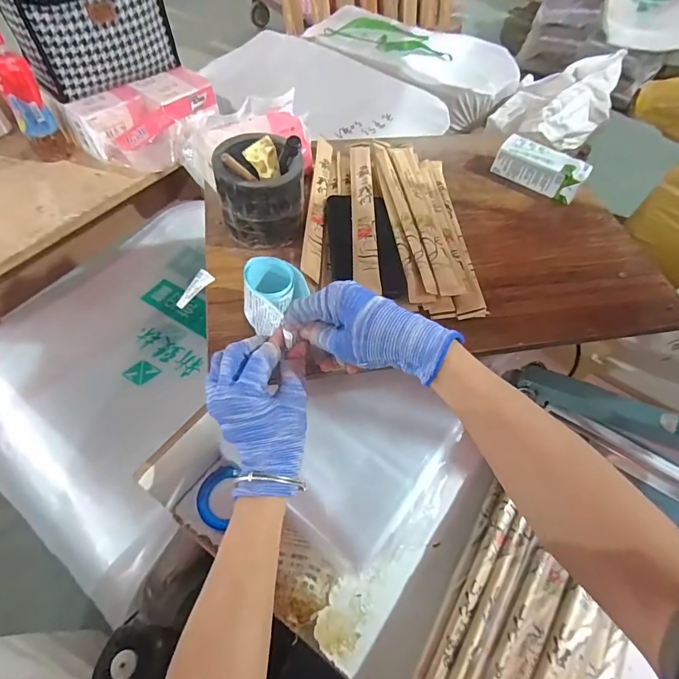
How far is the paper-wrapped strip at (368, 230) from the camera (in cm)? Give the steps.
Edge pixels: (355, 146), (368, 288)
True size ≈ 17.8 cm
Size in pixels = √((368 - 355)² + (288 - 146)²) = 143 px
Focal length ≈ 420 px
Distance from the camera = focal length × true size / size in pixels = 420 × 17.8 / 143 = 52.3 cm
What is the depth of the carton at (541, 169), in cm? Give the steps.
Edge pixels: (498, 150), (582, 185)
True size ≈ 12.9 cm
Size in pixels = √((582 - 498)² + (185 - 150)²) = 91 px
Distance from the camera = focal length × true size / size in pixels = 420 × 12.9 / 91 = 59.5 cm
